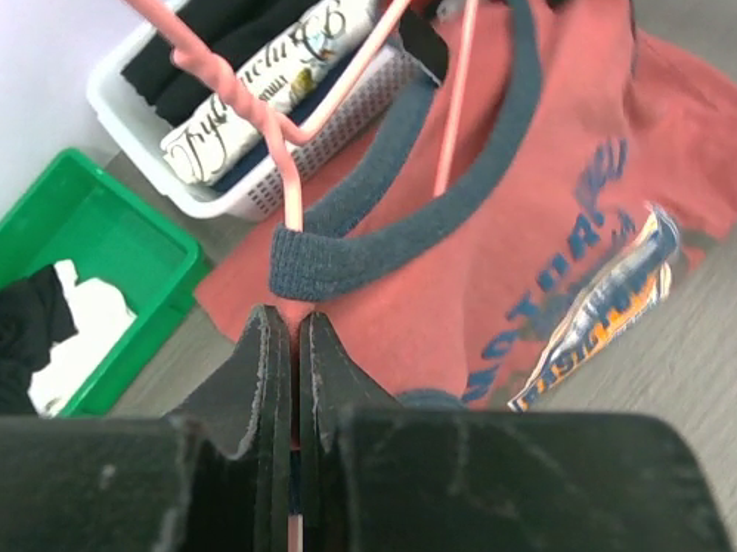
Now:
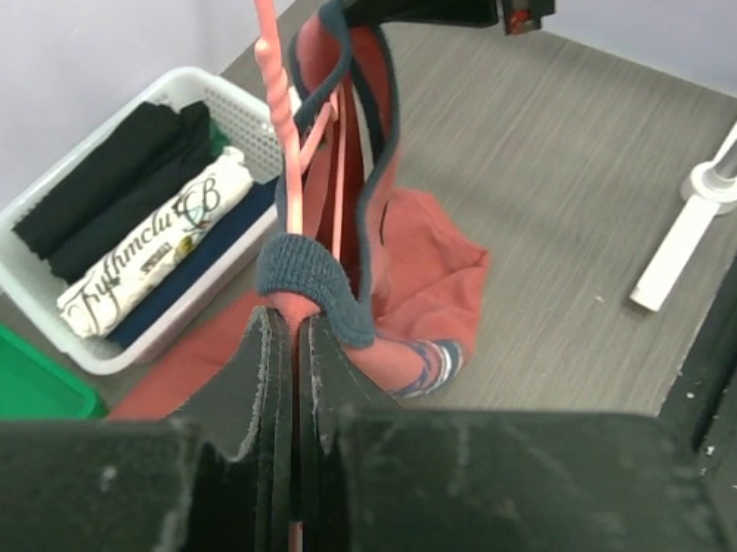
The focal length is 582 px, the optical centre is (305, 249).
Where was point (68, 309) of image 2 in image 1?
[171, 149]
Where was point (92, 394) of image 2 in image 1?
[195, 247]
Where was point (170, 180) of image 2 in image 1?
[289, 8]
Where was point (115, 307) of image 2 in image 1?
[222, 150]
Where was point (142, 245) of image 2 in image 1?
[253, 78]
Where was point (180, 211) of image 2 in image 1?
[298, 39]
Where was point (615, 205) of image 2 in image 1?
out of view
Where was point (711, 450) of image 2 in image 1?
out of view
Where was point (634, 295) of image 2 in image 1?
out of view
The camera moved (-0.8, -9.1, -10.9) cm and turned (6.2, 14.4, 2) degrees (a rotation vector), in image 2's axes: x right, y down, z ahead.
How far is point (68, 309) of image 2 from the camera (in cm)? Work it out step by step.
Same point in image 1: (171, 149)
Lens distortion: small
Without the rotation = (171, 149) rotated by (-6.2, -14.4, -2) degrees = (4, 215)
Parallax in y = 215 - 309 = -94 px
Pixels from centre = 215 - 249 = -34 px
Depth = (focal length × move down - pixels from centre × move ahead) / parallax = (582 × (-9.1) - (-34) × (-10.9)) / (-94) = (-5296.2 - 370.6) / (-94) = -5666.8 / (-94) = 60.3 cm
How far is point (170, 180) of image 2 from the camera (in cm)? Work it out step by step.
Same point in image 1: (289, 8)
Lens distortion: small
Without the rotation = (289, 8) rotated by (-6.2, -14.4, -2) degrees = (134, 74)
Parallax in y = 74 - 180 = -106 px
Pixels from centre = 74 - 249 = -175 px
Depth = (focal length × move down - pixels from centre × move ahead) / parallax = (582 × (-9.1) - (-175) × (-10.9)) / (-106) = (-5296.2 - 1907.5) / (-106) = -7203.7 / (-106) = 68.0 cm
